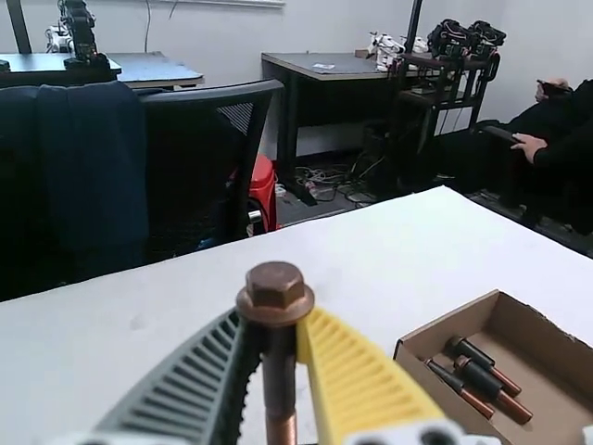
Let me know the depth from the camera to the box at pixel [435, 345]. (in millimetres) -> 485
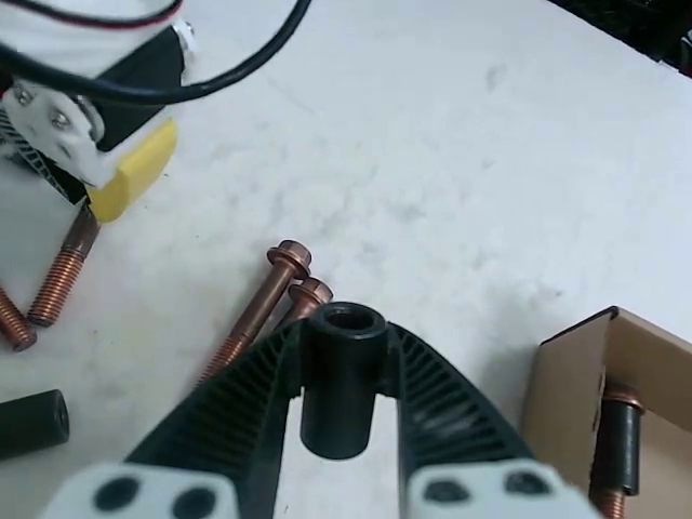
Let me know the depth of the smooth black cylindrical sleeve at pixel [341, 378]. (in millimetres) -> 125
